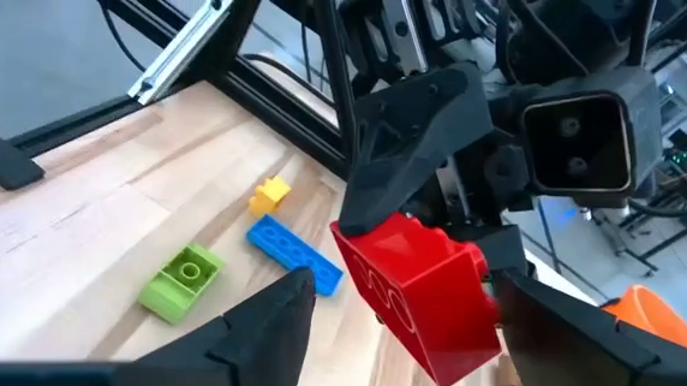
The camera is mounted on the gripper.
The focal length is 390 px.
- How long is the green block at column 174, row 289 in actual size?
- 2.2 in
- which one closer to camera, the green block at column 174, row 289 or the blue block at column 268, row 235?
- the green block
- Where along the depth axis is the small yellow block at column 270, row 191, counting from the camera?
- 14.8 in
